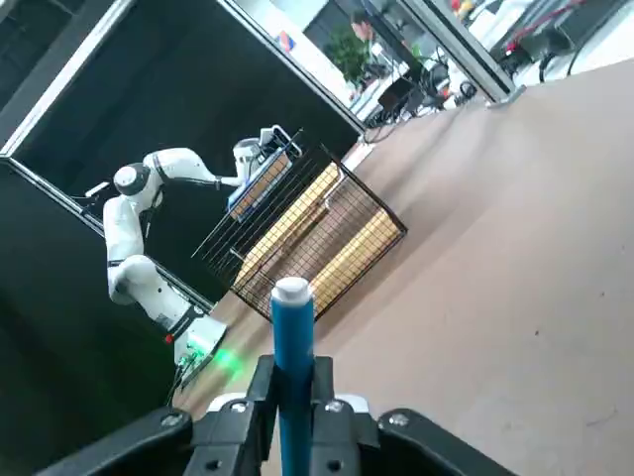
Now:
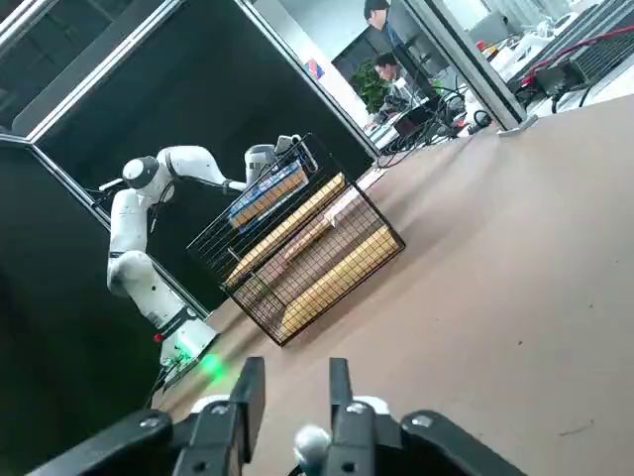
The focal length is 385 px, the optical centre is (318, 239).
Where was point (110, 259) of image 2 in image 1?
[110, 267]
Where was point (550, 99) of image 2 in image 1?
[536, 66]
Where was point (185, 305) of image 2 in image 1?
[192, 303]
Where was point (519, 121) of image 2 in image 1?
[507, 92]
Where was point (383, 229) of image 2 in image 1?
[382, 215]
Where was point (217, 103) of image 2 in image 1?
[194, 94]
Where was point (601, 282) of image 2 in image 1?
[609, 268]
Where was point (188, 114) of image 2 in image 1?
[166, 108]
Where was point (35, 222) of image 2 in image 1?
[27, 238]
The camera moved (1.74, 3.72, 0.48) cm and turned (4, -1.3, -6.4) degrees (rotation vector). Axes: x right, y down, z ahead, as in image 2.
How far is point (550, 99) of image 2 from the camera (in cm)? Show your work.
Same point in image 1: (536, 66)
Lens distortion: small
Corrected for the turn = (536, 66) rotated by (-4, 1.3, 6.4) degrees = (558, 120)
Parallax in y = 120 - 99 = 21 px
Pixels from centre = 120 - 239 = -119 px
Depth = (focal length * move down - pixels from centre * move ahead) / parallax = (385 * 3.72 - (-119) * 0.48) / 21 = (1432.2 - (-57.12)) / 21 = 1489.32 / 21 = 70.9 cm
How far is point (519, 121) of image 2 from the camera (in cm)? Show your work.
Same point in image 1: (507, 92)
Lens distortion: small
Corrected for the turn = (507, 92) rotated by (-4, 1.3, 6.4) degrees = (527, 142)
Parallax in y = 142 - 121 = 21 px
Pixels from centre = 142 - 239 = -97 px
Depth = (focal length * move down - pixels from centre * move ahead) / parallax = (385 * 3.72 - (-97) * 0.48) / 21 = (1432.2 - (-46.56)) / 21 = 1478.76 / 21 = 70.4 cm
